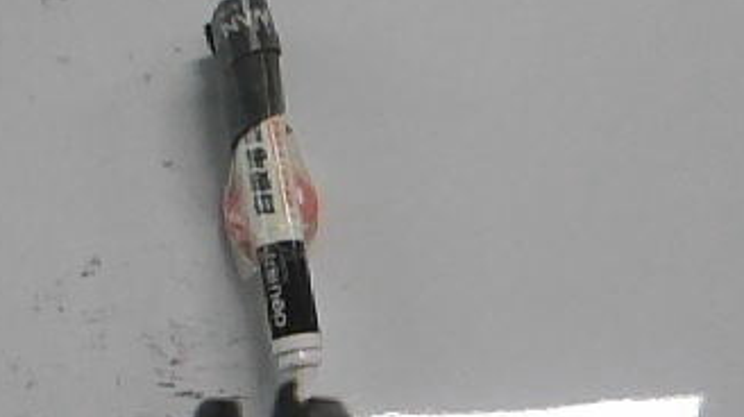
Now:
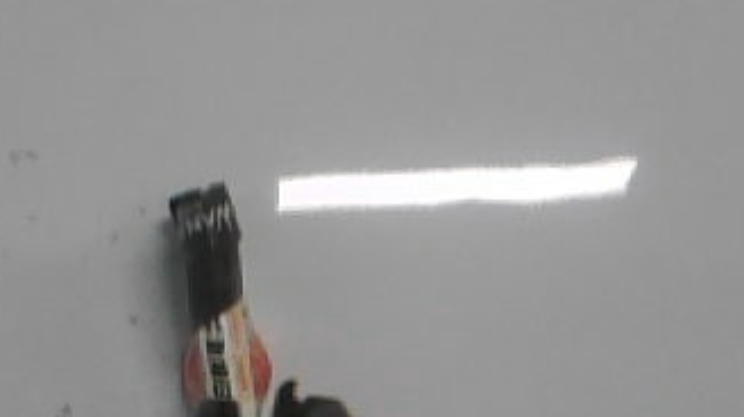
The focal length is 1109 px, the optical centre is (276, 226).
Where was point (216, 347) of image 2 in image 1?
[258, 160]
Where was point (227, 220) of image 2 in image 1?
[266, 33]
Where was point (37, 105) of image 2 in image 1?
out of view
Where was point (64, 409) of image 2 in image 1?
[93, 260]
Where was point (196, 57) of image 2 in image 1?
out of view
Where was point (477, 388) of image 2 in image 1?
[555, 227]
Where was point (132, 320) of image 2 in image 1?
[167, 164]
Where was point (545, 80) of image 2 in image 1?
out of view
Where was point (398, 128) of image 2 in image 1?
out of view
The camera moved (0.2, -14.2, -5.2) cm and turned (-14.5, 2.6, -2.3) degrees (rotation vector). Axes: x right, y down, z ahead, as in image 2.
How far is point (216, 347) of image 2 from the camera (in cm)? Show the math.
Same point in image 1: (258, 160)
Lens distortion: small
Without the rotation = (258, 160) rotated by (14.5, -2.6, 2.3) degrees = (214, -134)
Disparity in y = -134 - 347 = -481 px
Pixels from centre = -134 - 226 = -360 px
Depth = (focal length * move down - pixels from centre * move ahead) / disparity = (1109 * (-14.2) - (-360) * (-5.2)) / (-481) = (-15747.8 - 1872) / (-481) = -17619.8 / (-481) = 36.6 cm
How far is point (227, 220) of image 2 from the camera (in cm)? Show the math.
Same point in image 1: (266, 33)
Lens distortion: small
Without the rotation = (266, 33) rotated by (14.5, -2.6, 2.3) degrees = (227, -278)
Disparity in y = -278 - 220 = -498 px
Pixels from centre = -278 - 226 = -504 px
Depth = (focal length * move down - pixels from centre * move ahead) / disparity = (1109 * (-14.2) - (-504) * (-5.2)) / (-498) = (-15747.8 - 2620.8) / (-498) = -18368.6 / (-498) = 36.9 cm
